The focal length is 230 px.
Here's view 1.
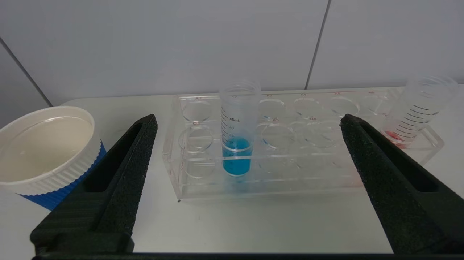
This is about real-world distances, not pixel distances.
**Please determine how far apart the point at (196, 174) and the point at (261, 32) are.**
roughly 20.2 centimeters

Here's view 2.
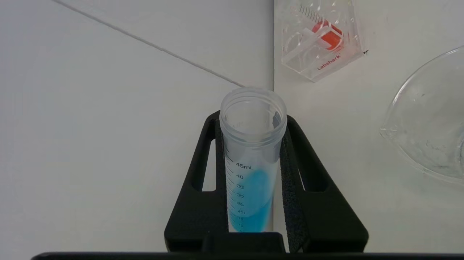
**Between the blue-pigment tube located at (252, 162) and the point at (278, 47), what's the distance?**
It comes to 44.2 centimeters.

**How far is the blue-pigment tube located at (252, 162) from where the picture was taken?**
11.4 centimeters or so.

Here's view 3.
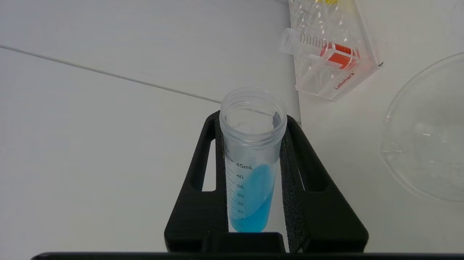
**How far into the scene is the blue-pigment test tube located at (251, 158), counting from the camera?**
11.3 centimeters, roughly.

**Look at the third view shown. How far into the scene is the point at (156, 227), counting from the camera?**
30.8 centimeters or so.

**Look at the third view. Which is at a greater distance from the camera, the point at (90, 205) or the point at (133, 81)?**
That would be the point at (133, 81).

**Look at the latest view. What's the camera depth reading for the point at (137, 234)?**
The depth is 29.7 centimeters.

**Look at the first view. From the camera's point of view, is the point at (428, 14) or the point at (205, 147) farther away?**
My answer is the point at (428, 14).

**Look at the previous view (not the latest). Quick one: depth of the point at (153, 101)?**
33.9 centimeters from the camera.

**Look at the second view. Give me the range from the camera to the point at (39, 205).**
The depth is 23.3 centimeters.

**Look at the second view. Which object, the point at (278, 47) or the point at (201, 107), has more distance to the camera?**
The point at (278, 47), by depth.

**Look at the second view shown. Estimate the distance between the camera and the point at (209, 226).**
Looks like 6.8 centimeters.

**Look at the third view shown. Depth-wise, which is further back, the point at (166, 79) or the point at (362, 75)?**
It's the point at (166, 79).

